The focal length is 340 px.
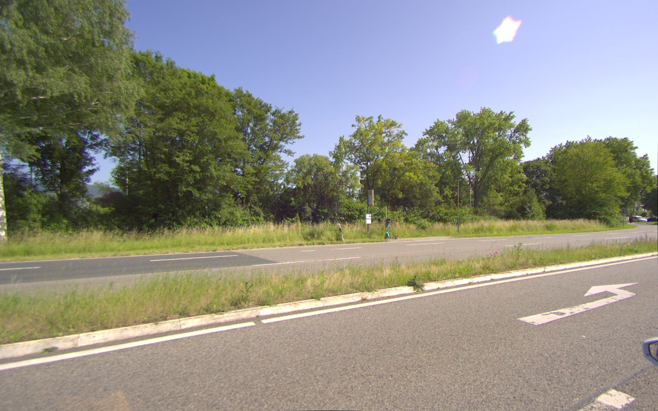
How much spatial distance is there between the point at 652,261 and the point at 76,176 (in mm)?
34717

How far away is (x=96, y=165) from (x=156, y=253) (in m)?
18.0

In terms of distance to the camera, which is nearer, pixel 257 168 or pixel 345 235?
pixel 345 235

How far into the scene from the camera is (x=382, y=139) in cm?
3965

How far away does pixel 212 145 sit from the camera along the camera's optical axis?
25.7m

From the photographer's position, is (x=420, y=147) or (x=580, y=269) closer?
(x=580, y=269)

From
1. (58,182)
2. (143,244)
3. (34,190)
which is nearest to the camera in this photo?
(143,244)

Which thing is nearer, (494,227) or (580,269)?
(580,269)

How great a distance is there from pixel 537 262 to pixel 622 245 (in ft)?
20.2

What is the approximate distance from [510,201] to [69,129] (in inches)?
2506

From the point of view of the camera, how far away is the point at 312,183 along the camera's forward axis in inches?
1289

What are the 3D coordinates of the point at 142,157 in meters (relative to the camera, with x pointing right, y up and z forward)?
(-15.71, 4.09, 28.10)

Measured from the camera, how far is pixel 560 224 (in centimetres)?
3843

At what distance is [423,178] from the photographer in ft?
135

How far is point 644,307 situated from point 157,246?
57.4 ft

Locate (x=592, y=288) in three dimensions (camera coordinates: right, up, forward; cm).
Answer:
(494, -148, 639)

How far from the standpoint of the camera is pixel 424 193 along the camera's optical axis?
5126 centimetres

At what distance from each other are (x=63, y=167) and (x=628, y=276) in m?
32.5

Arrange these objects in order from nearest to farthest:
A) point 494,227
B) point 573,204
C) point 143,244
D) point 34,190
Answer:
point 143,244
point 34,190
point 494,227
point 573,204

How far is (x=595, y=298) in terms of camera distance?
5.76 metres

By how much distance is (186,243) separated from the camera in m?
17.3

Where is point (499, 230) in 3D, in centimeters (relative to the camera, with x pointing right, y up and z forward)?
(1519, -196, 3044)

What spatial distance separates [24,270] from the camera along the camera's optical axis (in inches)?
376
